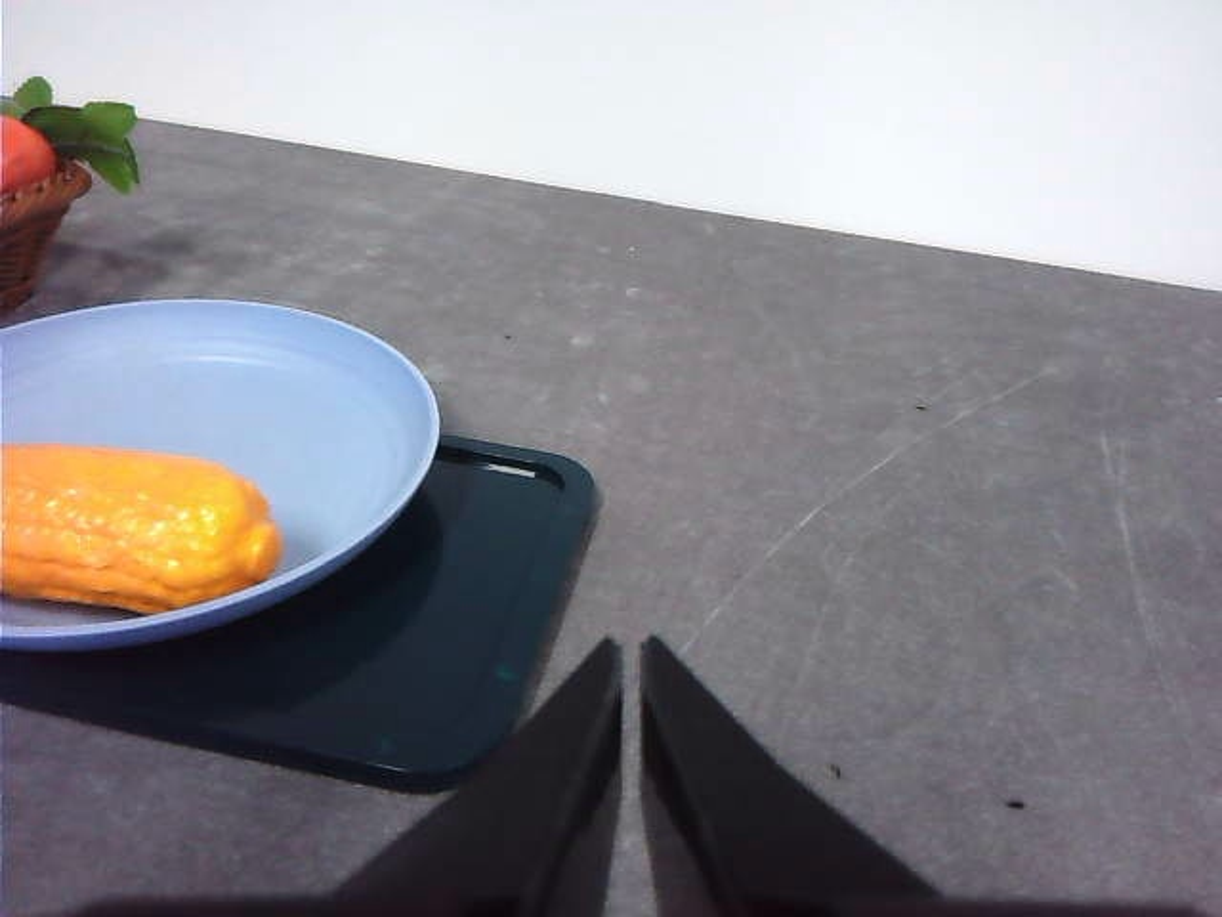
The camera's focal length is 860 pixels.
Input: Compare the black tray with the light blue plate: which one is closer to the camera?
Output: black tray
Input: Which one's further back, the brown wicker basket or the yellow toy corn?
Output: brown wicker basket
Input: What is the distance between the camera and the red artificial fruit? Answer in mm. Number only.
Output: 395
